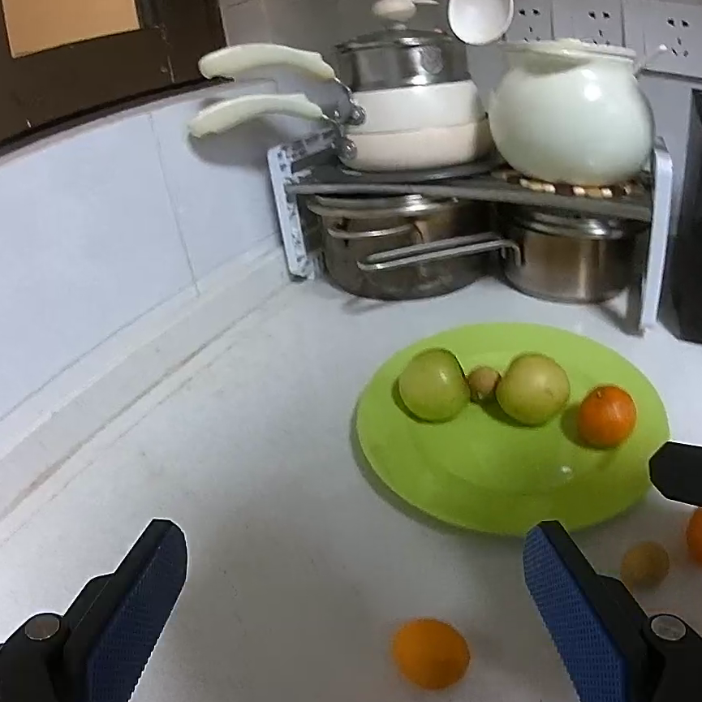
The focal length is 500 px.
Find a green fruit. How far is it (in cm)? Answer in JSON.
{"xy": [434, 389], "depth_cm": 32.9}
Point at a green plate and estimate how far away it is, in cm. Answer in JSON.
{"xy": [488, 473], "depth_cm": 30.6}
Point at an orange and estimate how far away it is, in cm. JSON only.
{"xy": [430, 652], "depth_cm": 19.8}
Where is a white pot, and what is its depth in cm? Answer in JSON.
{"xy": [570, 114], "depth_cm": 32.6}
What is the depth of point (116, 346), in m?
0.416
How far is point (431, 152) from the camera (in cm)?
43.3
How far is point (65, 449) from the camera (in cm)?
37.5
